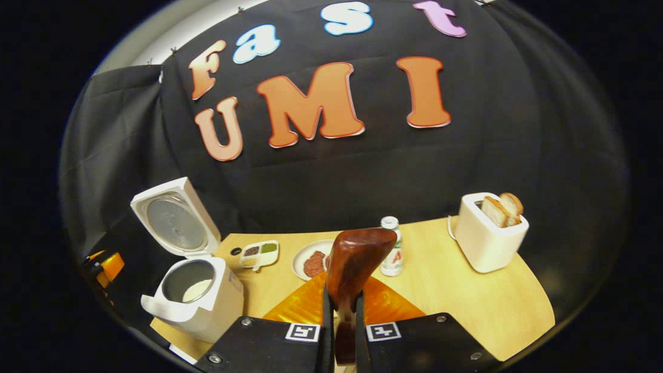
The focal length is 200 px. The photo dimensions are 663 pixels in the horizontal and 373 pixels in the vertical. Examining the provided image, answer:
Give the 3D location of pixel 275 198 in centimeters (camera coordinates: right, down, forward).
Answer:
(-24.8, 6.0, 83.0)

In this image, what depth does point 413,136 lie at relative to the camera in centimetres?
60.9

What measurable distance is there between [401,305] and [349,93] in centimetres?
67.1

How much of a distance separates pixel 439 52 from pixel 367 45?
27.3cm

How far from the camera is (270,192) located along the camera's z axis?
82.3cm

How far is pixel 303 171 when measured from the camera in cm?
75.0

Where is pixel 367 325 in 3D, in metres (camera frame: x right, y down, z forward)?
(0.017, 0.078, 0.071)

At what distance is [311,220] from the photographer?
84.3 cm

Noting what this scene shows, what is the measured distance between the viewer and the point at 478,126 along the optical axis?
1.753 feet

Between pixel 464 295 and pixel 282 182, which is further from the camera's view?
pixel 282 182

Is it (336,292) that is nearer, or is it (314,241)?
(336,292)

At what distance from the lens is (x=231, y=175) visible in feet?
2.72

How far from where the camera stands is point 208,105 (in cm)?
69.7

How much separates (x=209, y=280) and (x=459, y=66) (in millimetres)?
1150

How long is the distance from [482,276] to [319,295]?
0.49 meters

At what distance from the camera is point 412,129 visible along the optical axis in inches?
23.68

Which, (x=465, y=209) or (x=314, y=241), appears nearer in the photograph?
(x=465, y=209)
